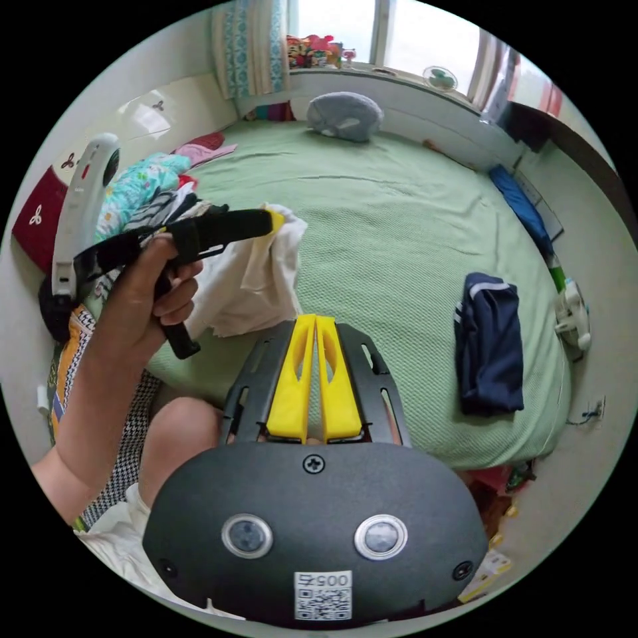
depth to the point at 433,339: 0.325 meters
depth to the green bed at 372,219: 0.438 meters
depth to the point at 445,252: 0.404 meters
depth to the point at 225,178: 0.548 meters
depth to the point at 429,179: 0.576 meters
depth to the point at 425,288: 0.363 meters
